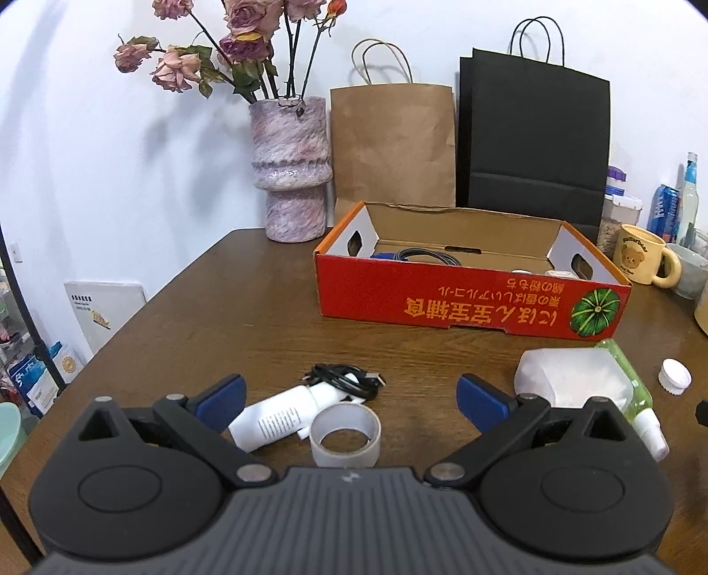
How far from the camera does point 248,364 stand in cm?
28.6

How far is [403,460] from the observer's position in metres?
0.20

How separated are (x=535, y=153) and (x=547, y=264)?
0.18m

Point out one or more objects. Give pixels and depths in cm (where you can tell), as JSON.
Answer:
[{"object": "white plastic case", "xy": [571, 376], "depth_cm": 19.3}, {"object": "tape ring", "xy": [345, 436]}, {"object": "red cardboard box", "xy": [469, 305], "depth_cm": 30.2}, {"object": "coiled cable", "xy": [425, 257]}, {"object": "green bottle", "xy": [638, 389]}, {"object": "brown paper bag", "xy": [392, 146], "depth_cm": 50.1}]

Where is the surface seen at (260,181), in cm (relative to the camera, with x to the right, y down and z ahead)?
(-14.7, -18.3, 49.7)

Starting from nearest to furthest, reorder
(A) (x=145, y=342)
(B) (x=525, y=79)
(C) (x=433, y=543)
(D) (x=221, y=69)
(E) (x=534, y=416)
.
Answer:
(C) (x=433, y=543)
(E) (x=534, y=416)
(A) (x=145, y=342)
(B) (x=525, y=79)
(D) (x=221, y=69)

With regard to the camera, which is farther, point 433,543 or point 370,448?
point 370,448

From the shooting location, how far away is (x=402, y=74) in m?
0.49

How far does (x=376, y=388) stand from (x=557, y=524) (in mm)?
207

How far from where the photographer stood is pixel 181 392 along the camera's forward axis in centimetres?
25.0

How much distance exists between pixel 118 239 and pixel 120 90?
1.305 feet

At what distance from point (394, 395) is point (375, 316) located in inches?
4.00

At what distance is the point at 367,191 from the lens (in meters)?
0.54

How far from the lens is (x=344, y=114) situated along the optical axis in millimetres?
504

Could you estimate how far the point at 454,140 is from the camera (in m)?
0.52

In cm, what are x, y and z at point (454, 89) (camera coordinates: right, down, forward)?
(18.3, -36.8, 48.7)

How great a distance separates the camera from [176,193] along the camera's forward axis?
652 millimetres

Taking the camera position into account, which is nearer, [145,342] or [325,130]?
[145,342]
